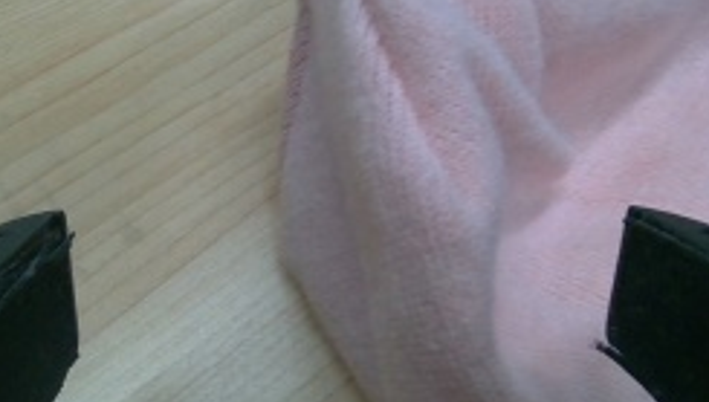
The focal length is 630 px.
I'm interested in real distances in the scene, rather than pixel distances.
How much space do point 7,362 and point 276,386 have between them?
84mm

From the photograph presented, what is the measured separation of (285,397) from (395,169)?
6.4 cm

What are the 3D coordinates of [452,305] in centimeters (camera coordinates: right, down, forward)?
(1.8, 1.9, 12.0)

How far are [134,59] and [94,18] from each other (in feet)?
0.071

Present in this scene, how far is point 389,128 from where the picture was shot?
12.0cm

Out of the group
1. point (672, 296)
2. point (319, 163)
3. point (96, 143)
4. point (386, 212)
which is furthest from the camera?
point (96, 143)

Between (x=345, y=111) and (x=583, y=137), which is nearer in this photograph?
(x=345, y=111)

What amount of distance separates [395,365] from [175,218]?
0.072m

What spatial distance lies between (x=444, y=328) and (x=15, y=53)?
0.151m

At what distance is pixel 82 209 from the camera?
16.0 cm

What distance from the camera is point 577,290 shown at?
0.535 feet

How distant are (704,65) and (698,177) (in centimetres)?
3.7

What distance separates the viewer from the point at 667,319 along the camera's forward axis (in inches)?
3.57

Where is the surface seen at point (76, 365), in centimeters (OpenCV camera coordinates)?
(-6.6, 3.9, 14.1)

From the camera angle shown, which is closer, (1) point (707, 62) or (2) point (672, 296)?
(2) point (672, 296)

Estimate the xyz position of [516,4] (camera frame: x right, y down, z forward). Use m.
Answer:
(0.036, -0.045, 0.148)

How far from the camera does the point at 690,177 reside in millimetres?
186

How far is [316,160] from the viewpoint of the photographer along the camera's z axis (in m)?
0.142

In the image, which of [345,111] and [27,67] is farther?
[27,67]

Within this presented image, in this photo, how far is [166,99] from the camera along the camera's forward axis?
7.12 inches

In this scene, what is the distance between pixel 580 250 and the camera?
0.171 m

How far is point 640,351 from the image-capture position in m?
0.096

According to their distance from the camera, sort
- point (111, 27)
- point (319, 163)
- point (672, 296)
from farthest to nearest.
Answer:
point (111, 27) > point (319, 163) > point (672, 296)
